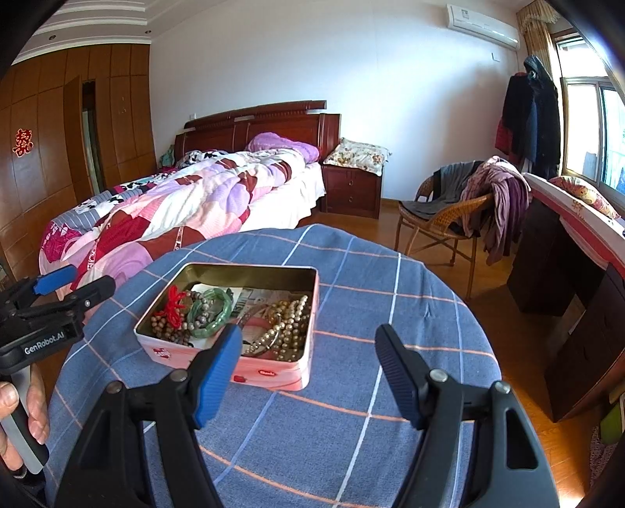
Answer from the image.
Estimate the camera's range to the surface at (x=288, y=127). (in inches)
It's about 77.9 inches away.
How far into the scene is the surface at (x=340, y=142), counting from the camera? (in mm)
Around 1954 millimetres.
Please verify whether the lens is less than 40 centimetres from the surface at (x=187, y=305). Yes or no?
Yes
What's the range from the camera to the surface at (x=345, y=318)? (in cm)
Maybe 28.8 centimetres.
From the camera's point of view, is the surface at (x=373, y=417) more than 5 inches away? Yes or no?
Yes
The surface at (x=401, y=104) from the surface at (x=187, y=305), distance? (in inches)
The distance is about 92.0 inches.
